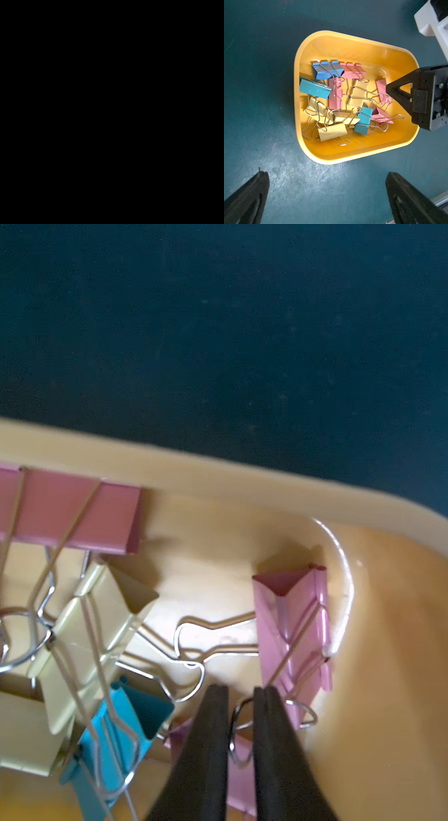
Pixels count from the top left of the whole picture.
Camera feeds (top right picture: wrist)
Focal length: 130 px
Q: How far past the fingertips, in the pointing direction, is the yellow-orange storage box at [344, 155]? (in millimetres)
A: ~65mm.
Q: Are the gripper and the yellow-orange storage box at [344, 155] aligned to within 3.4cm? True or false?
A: False.
